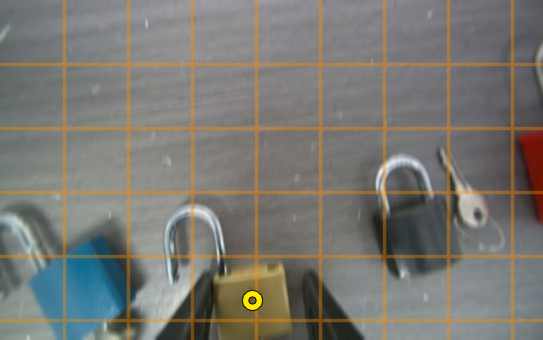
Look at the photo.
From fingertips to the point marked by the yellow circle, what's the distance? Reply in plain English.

I'd put it at 9 mm.

